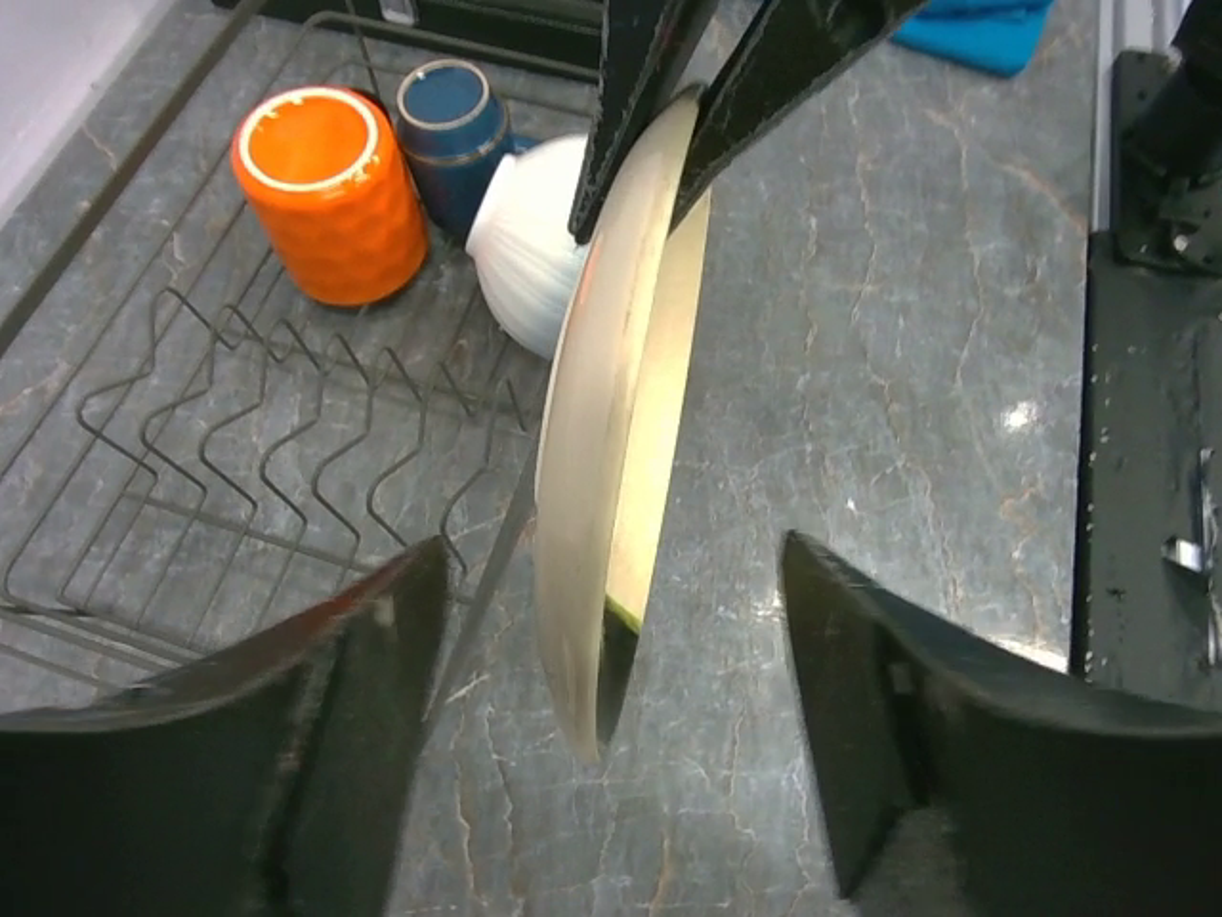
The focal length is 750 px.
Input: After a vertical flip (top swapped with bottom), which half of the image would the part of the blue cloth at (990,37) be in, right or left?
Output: right
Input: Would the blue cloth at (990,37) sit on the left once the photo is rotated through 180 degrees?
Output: yes
